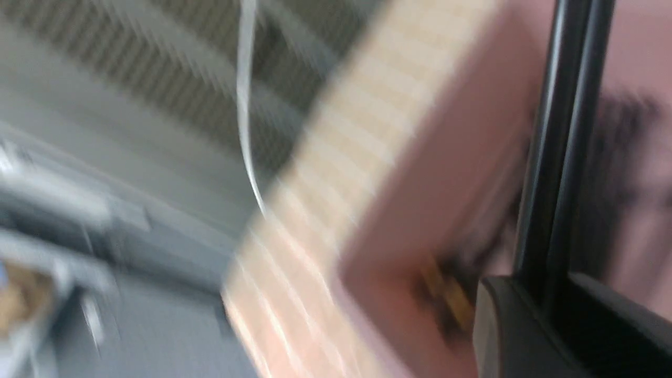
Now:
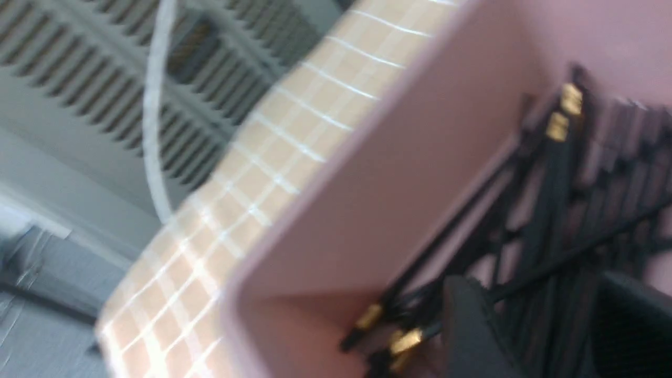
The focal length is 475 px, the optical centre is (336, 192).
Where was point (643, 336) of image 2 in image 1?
on the gripper
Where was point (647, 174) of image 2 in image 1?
[634, 160]
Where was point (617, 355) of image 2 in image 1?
on the gripper
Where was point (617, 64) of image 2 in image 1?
[612, 79]
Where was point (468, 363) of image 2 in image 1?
on the gripper
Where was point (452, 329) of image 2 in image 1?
on the gripper
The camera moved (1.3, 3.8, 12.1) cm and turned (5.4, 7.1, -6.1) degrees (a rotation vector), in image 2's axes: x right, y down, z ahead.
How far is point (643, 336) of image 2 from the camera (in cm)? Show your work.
In image 1: it moves with the camera, so can't triangulate
Depth by eye ≈ 10.1 cm
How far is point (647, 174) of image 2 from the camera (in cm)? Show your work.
In image 1: (634, 160)
Lens distortion: small
Corrected for the turn = (634, 160) rotated by (-5.4, -7.1, 6.1) degrees = (557, 232)
Parallax in x = 557 - 647 = -90 px
Pixels from centre = 557 - 336 = 221 px
Depth = (focal length × move right - pixels from centre × move ahead) / parallax = (475 × 1.3 - 221 × 12.1) / (-90) = (617.5 - 2674.1) / (-90) = -2056.6 / (-90) = 22.9 cm
